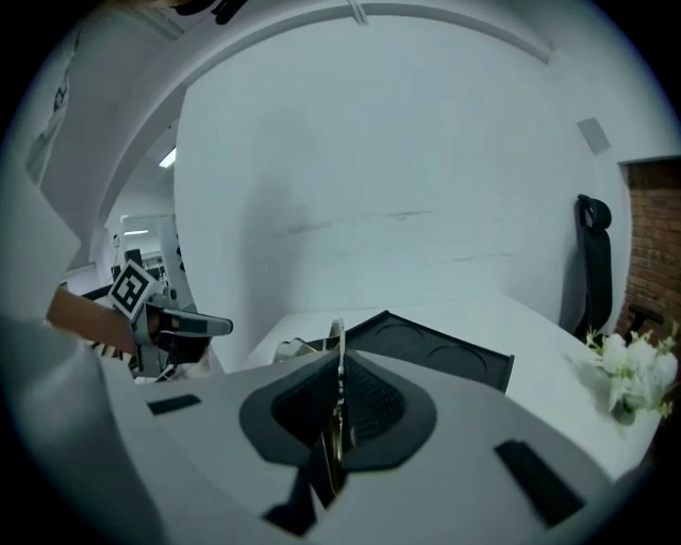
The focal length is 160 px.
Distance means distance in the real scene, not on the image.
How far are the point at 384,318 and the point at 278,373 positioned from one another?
0.28 m

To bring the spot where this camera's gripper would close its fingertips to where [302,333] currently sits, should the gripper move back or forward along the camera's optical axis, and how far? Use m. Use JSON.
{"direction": "forward", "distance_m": 0.326}

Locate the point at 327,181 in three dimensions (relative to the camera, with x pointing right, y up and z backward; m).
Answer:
(-0.048, 0.280, -0.457)

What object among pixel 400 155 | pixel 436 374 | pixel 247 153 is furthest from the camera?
pixel 247 153

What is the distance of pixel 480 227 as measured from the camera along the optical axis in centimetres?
41.9

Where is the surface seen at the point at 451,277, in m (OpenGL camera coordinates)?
(0.357, -0.017, -0.468)

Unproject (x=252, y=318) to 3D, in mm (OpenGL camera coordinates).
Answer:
(-382, -199, -615)

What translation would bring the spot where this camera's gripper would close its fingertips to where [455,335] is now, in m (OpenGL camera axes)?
(0.279, -0.101, -0.218)

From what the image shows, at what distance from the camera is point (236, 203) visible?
1.678 feet

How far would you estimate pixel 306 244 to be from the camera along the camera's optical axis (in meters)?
0.51

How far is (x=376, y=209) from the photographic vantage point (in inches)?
17.99

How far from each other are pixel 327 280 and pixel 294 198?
0.952ft

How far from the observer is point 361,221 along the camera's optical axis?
472mm

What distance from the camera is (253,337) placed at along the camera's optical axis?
641 millimetres

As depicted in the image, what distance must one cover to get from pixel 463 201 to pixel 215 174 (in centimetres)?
92.1

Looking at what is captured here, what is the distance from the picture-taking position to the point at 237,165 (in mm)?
477

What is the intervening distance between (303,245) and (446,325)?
1.585 ft

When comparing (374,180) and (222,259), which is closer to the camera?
(374,180)

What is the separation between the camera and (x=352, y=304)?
53.5 centimetres

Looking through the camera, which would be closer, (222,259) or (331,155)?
(331,155)

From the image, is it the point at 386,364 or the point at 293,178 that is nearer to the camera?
the point at 386,364

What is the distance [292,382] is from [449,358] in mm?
230

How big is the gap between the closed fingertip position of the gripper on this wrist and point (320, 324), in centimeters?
39.0

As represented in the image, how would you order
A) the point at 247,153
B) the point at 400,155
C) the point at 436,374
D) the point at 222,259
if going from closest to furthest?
the point at 436,374 < the point at 400,155 < the point at 247,153 < the point at 222,259

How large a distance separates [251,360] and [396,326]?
34.3cm

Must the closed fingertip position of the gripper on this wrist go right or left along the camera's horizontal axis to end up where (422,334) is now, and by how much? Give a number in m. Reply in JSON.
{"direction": "right", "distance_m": 0.148}

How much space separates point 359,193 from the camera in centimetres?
45.3
